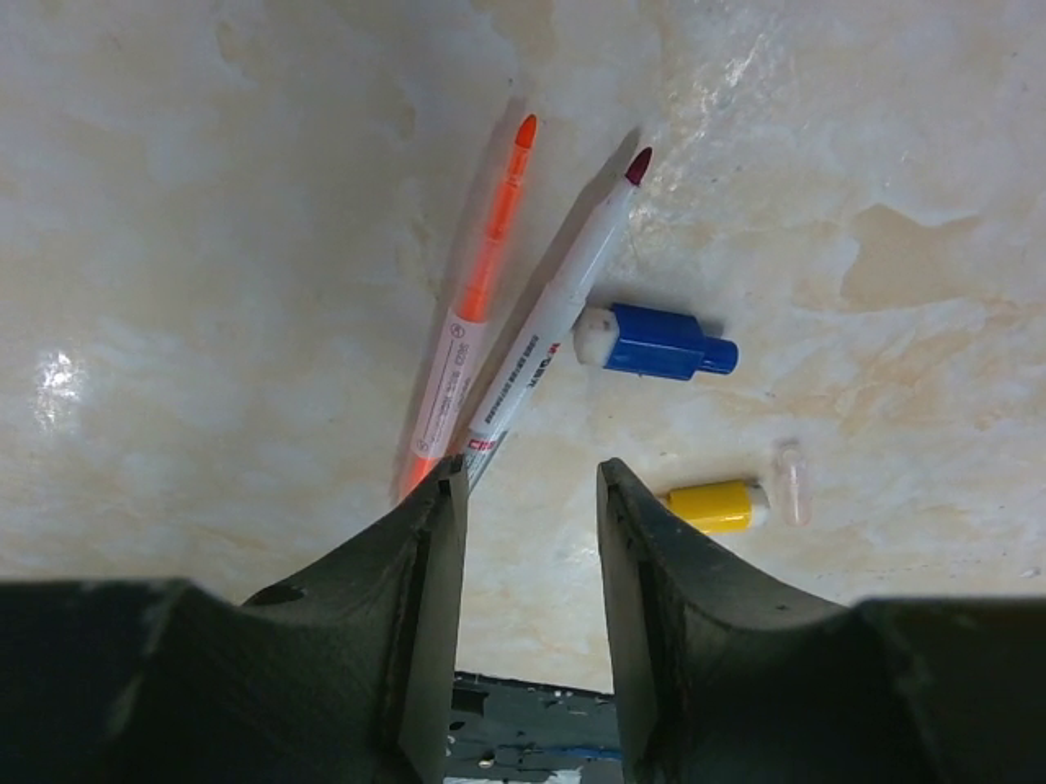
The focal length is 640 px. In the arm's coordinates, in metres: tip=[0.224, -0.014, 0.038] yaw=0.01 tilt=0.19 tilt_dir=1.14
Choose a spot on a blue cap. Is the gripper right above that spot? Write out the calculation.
Blue cap: pixel (662, 343)
Going straight down, the gripper lands at: (528, 409)
Error right in the image ≈ 0.032 m
Error up in the image ≈ 0.022 m
Image right, in the arm's axes = (cos(yaw), sin(yaw)) = (cos(0.01), sin(0.01)) = (1.000, 0.010)
Image up, in the arm's axes = (-sin(yaw), cos(yaw)) = (-0.010, 1.000)
Move = error right · image right + error up · image up = 0.032 · (1.000, 0.010) + 0.022 · (-0.010, 1.000) = (0.032, 0.022) m
New position = tip + move = (0.224, -0.014) + (0.032, 0.022) = (0.256, 0.008) m
Distance to move = √(0.032² + 0.022²) = 0.039 m
Lined up (within 0.02 m)? 0.039 ≥ 0.02, so no
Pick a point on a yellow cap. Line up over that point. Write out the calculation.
Yellow cap: pixel (724, 507)
Going straight down, the gripper lands at: (528, 409)
Error right in the image ≈ 0.062 m
Error up in the image ≈ -0.049 m
Image right, in the arm's axes = (cos(yaw), sin(yaw)) = (cos(0.01), sin(0.01)) = (1.000, 0.010)
Image up, in the arm's axes = (-sin(yaw), cos(yaw)) = (-0.010, 1.000)
Move = error right · image right + error up · image up = 0.062 · (1.000, 0.010) + (-0.049) · (-0.010, 1.000) = (0.062, -0.048) m
New position = tip + move = (0.224, -0.014) + (0.062, -0.048) = (0.286, -0.062) m
Distance to move = √(0.062² + (-0.048)²) = 0.078 m
Lined up before the move (within 0.02 m)? 0.078 ≥ 0.02, so no
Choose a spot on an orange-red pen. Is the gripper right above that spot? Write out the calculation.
Orange-red pen: pixel (460, 347)
Going straight down, the gripper lands at: (528, 409)
Error right in the image ≈ -0.016 m
Error up in the image ≈ 0.019 m
Image right, in the arm's axes = (cos(yaw), sin(yaw)) = (cos(0.01), sin(0.01)) = (1.000, 0.010)
Image up, in the arm's axes = (-sin(yaw), cos(yaw)) = (-0.010, 1.000)
Move = error right · image right + error up · image up = -0.016 · (1.000, 0.010) + 0.019 · (-0.010, 1.000) = (-0.016, 0.019) m
New position = tip + move = (0.224, -0.014) + (-0.016, 0.019) = (0.208, 0.005) m
Distance to move = √((-0.016)² + 0.019²) = 0.025 m
Lined up (within 0.02 m)? 0.025 ≥ 0.02, so no
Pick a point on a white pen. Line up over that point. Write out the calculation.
White pen: pixel (561, 302)
Going straight down, the gripper lands at: (528, 409)
Error right in the image ≈ 0.008 m
Error up in the image ≈ 0.033 m
Image right, in the arm's axes = (cos(yaw), sin(yaw)) = (cos(0.01), sin(0.01)) = (1.000, 0.010)
Image up, in the arm's axes = (-sin(yaw), cos(yaw)) = (-0.010, 1.000)
Move = error right · image right + error up · image up = 0.008 · (1.000, 0.010) + 0.033 · (-0.010, 1.000) = (0.008, 0.033) m
New position = tip + move = (0.224, -0.014) + (0.008, 0.033) = (0.232, 0.019) m
Distance to move = √(0.008² + 0.033²) = 0.034 m
Lined up before the move (within 0.02 m)? 0.034 ≥ 0.02, so no
